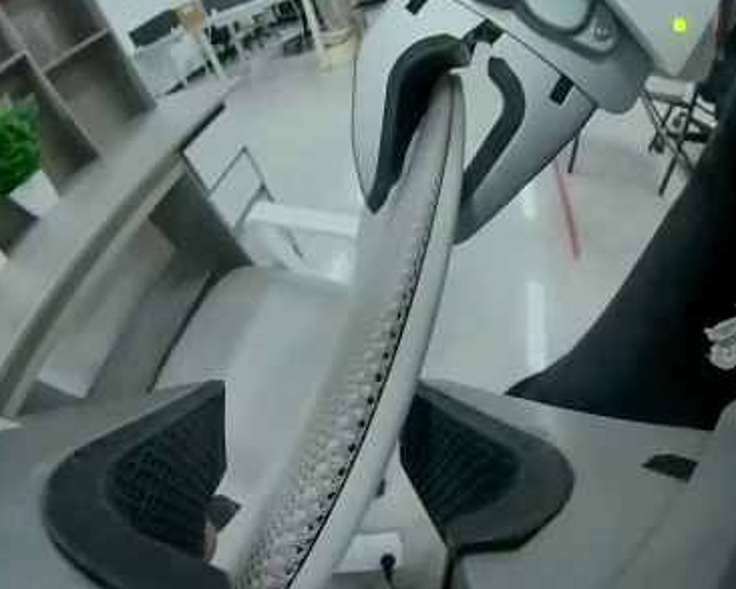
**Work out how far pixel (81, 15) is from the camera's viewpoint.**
Depth: 0.361 m.

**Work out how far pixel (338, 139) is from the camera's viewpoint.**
Depth: 1.599 m.

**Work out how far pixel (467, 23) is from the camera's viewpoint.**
Depth: 0.092 m.

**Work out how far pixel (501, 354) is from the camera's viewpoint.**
Depth: 0.898 m.

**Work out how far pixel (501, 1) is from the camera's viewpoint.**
Depth: 0.080 m.

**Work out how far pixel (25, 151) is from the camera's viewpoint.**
Depth: 0.306 m.

